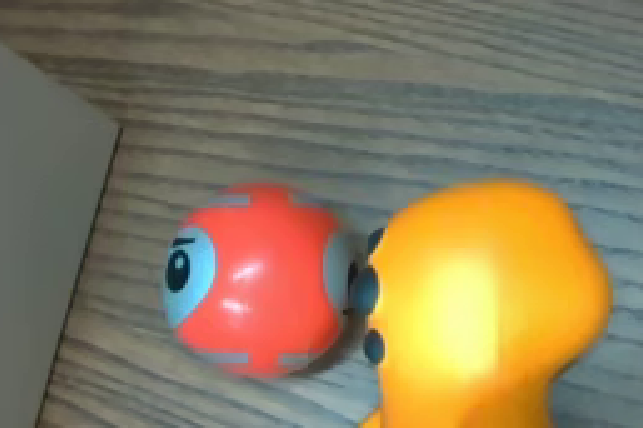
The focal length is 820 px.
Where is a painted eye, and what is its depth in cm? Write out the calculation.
Pixel: (193, 256)
Opposite edges: (175, 327), (200, 230)
Size in the image = sqrt((200 - 175)^2 + (327 - 230)^2) = 100 px
Real size ≈ 2.9 cm
Distance from the camera = focal length * real size / size in the image = 820 * 2.9 / 100 = 23.8 cm
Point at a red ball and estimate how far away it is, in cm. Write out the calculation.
Pixel: (258, 256)
Opposite edges: (241, 374), (272, 186)
Size in the image = sqrt((272 - 241)^2 + (374 - 186)^2) = 191 px
Real size ≈ 5.5 cm
Distance from the camera = focal length * real size / size in the image = 820 * 5.5 / 191 = 23.6 cm
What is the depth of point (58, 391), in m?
0.291
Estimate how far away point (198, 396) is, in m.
0.281
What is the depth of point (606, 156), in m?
0.267
